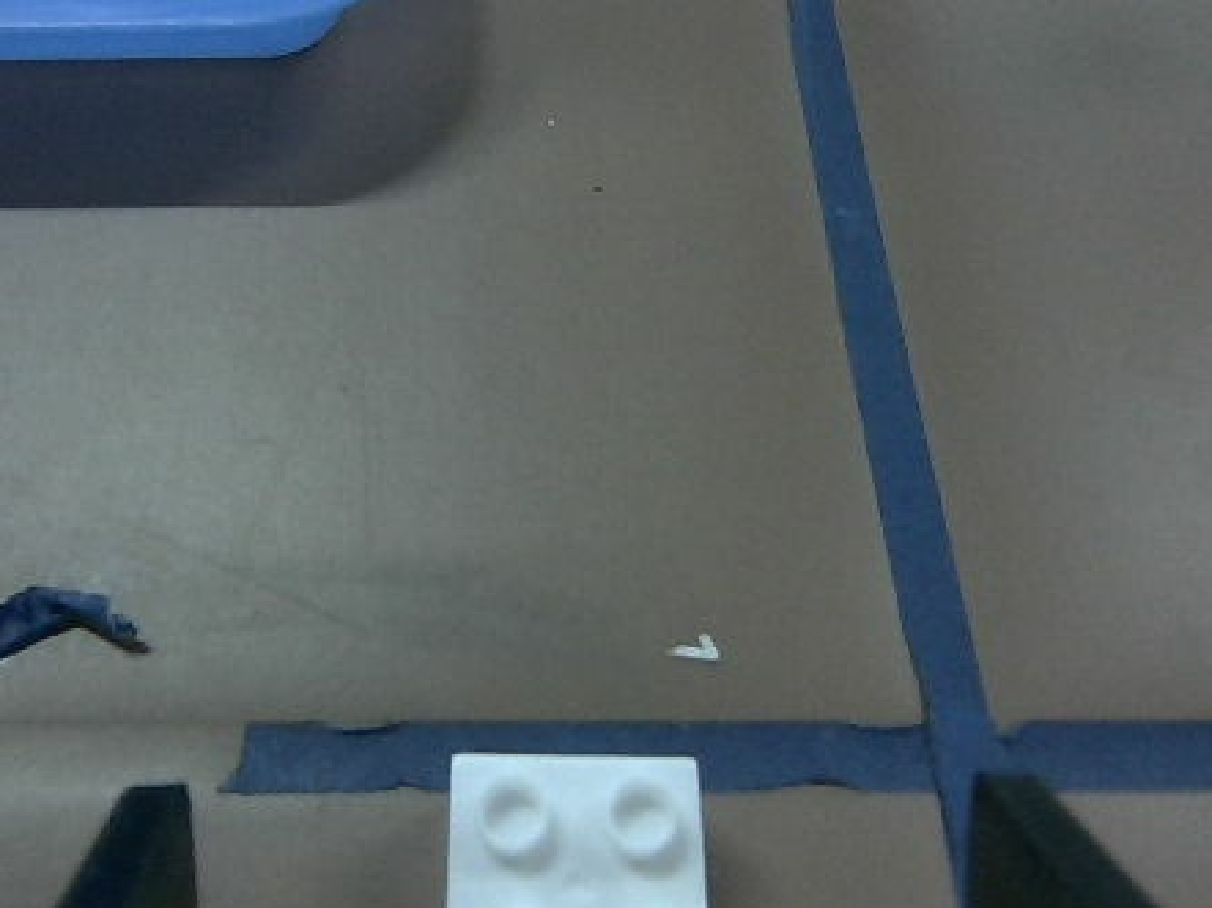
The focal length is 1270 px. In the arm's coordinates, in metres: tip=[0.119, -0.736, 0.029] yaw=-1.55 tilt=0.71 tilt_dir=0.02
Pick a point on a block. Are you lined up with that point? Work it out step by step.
Block: pixel (574, 906)
Where the gripper would land if it went straight down: (576, 818)
Gap right in the picture ≈ -0.001 m
Gap up in the picture ≈ -0.011 m
Picture right, in the arm's axes = (cos(yaw), sin(yaw)) = (cos(-1.55), sin(-1.55)) = (0.021, -1.000)
Picture up, in the arm's axes = (-sin(yaw), cos(yaw)) = (1.000, 0.021)
Move = gap right × picture right + gap up × picture up = -0.001 × (0.021, -1.000) + (-0.011) × (1.000, 0.021) = (-0.011, 0.001) m
Target = tip + move = (0.119, -0.736) + (-0.011, 0.001) = (0.108, -0.735) m
Distance to move = √((-0.011)² + 0.001²) = 0.011 m
Lined up (within 0.02 m)? 0.011 < 0.02, so yes
